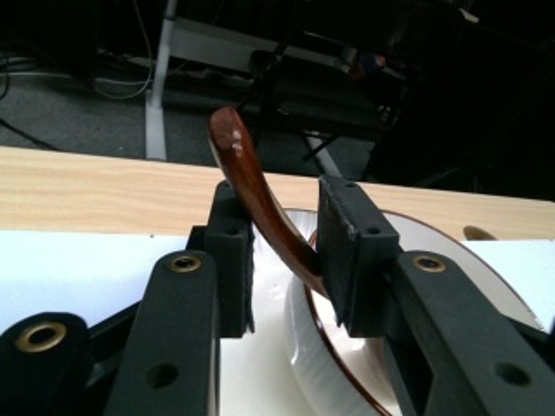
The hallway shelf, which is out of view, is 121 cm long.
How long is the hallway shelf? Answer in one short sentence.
The hallway shelf is 121 cm long.
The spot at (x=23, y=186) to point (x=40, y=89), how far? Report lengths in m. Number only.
1.412
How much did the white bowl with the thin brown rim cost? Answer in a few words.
Can't tell from the photo.
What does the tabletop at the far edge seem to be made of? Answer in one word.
Wood
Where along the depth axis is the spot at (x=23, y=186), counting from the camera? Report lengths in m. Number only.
0.247
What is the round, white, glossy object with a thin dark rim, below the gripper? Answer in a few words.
A bowl.
